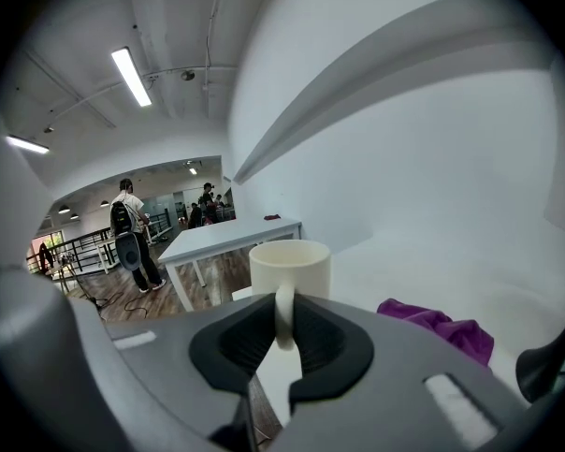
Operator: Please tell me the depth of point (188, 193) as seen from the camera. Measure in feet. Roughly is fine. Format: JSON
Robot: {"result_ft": 12}
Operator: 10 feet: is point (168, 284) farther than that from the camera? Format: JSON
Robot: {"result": false}
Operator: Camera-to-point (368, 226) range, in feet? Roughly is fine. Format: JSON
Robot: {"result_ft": 2}
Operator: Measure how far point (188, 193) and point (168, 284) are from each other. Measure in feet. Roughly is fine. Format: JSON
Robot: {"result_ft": 10}
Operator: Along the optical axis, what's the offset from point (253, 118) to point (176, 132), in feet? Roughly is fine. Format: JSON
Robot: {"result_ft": 4}
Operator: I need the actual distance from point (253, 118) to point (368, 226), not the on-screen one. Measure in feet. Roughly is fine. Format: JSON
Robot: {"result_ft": 4}
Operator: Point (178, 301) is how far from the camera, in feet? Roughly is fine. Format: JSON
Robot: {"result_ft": 4}
